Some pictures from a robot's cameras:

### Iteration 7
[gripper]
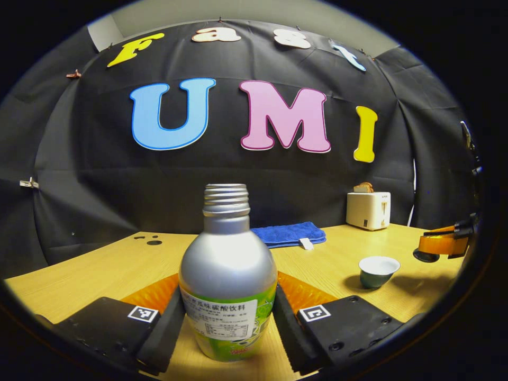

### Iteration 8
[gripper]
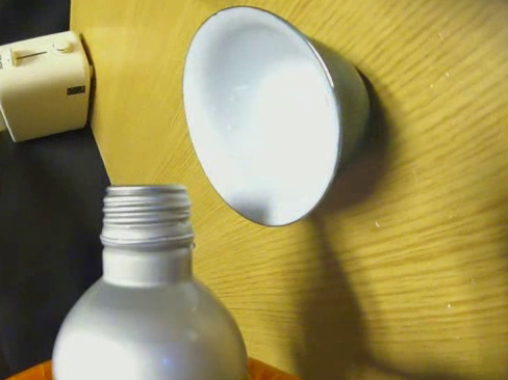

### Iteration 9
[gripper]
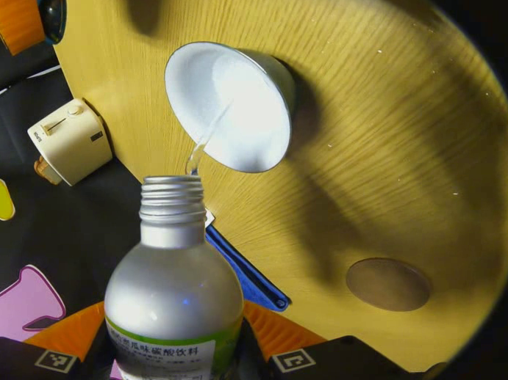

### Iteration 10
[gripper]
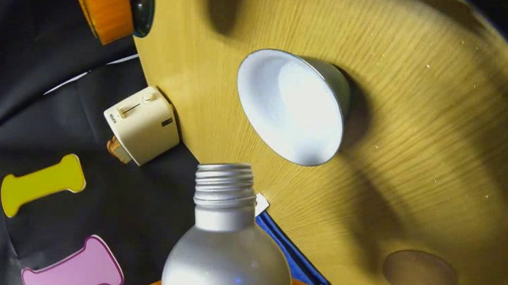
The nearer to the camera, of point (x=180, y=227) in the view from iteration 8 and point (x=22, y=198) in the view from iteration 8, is point (x=180, y=227) in the view from iteration 8.
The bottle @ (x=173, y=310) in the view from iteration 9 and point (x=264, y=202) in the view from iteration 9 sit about 0.193 m from each other.
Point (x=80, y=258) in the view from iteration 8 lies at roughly 0.417 m from the camera.
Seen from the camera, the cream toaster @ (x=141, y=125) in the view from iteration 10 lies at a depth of 0.470 m.
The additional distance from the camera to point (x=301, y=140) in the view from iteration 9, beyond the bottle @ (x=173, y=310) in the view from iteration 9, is 0.104 m.
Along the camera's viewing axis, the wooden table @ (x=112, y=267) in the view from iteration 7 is 0.247 m out.
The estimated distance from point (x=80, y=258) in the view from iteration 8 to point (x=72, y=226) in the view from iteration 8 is 0.059 m.
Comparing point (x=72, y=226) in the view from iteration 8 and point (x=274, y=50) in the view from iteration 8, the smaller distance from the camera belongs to point (x=274, y=50) in the view from iteration 8.
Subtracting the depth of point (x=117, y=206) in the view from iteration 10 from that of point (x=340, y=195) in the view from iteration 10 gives -0.207 m.
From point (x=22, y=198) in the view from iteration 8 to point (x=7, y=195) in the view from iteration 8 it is 0.025 m.
